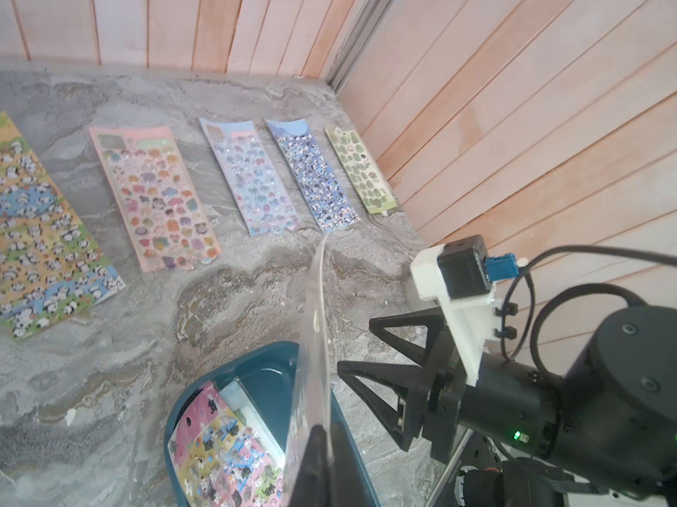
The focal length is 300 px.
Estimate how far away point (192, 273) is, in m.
0.360
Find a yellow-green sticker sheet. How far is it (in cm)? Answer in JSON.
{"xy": [368, 181], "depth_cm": 60.7}
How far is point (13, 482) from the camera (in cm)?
23.1
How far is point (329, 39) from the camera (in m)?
0.616
